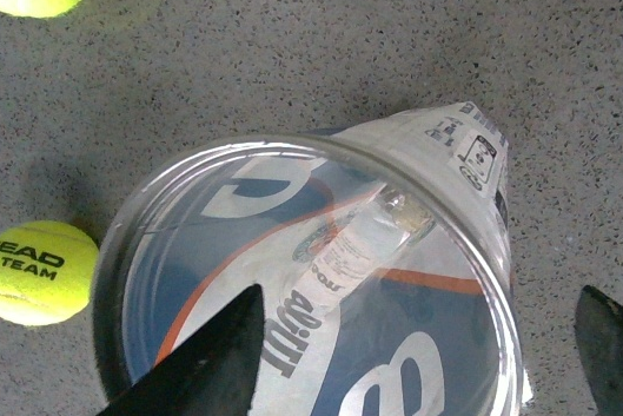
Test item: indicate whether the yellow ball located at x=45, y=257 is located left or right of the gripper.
left
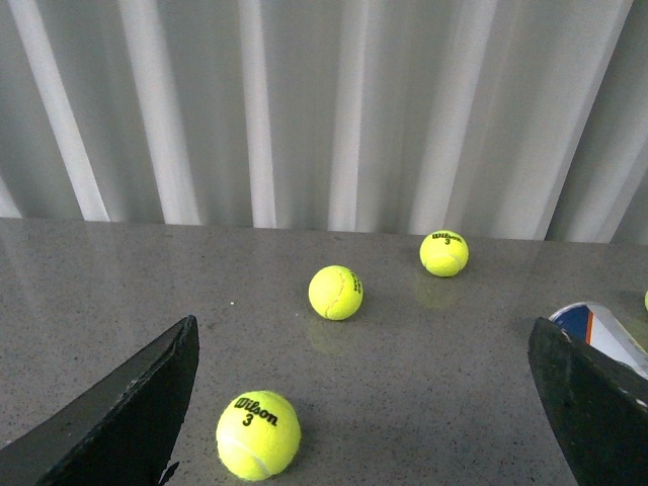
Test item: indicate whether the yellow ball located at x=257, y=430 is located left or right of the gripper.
left
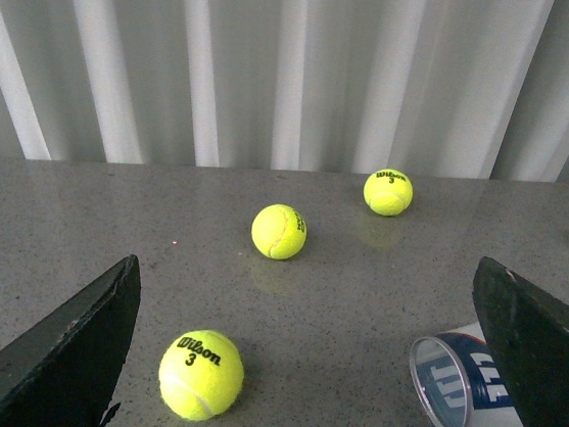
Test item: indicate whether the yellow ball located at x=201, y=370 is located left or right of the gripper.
left
